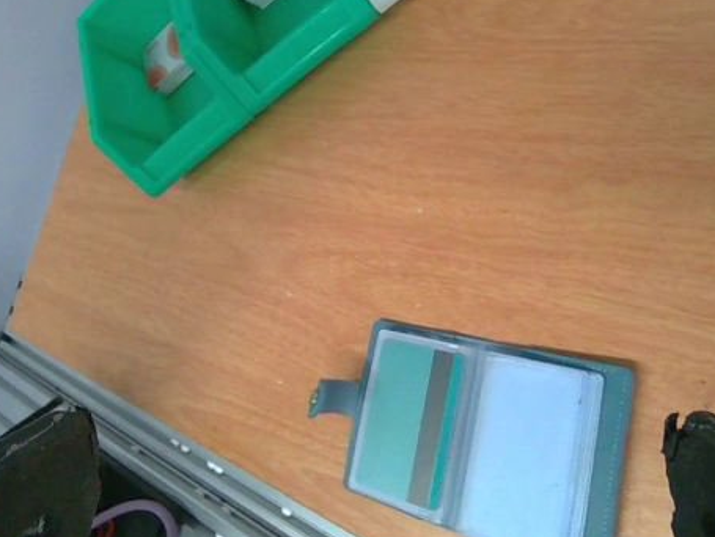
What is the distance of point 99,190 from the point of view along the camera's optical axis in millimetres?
610

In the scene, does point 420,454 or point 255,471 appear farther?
point 255,471

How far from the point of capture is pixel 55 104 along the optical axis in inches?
27.82

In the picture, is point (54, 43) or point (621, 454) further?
point (54, 43)

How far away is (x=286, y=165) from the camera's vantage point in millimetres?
468

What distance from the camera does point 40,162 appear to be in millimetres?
712

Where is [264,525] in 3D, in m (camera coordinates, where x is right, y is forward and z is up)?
(-0.062, 0.427, -0.172)

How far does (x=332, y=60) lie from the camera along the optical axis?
0.46 meters

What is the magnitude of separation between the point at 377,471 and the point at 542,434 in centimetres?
10.1

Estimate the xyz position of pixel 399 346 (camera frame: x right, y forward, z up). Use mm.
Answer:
(25, 371, -46)

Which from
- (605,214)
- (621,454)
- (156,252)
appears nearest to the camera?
(621,454)

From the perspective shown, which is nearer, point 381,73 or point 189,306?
point 381,73

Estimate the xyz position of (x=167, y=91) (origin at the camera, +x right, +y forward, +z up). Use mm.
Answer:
(-175, 564, 163)

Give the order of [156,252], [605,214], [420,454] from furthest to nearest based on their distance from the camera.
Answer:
[156,252], [420,454], [605,214]

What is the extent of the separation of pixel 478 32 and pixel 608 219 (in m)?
0.15

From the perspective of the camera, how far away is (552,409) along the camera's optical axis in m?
0.32

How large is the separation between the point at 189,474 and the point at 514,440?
26.3cm

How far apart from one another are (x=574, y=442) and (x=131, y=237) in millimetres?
420

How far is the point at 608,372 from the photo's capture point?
11.96 inches

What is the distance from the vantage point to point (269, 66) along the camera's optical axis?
43.6 cm

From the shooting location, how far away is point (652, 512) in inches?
11.41

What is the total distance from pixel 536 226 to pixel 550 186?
2.5 centimetres

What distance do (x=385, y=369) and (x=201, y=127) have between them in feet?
0.77
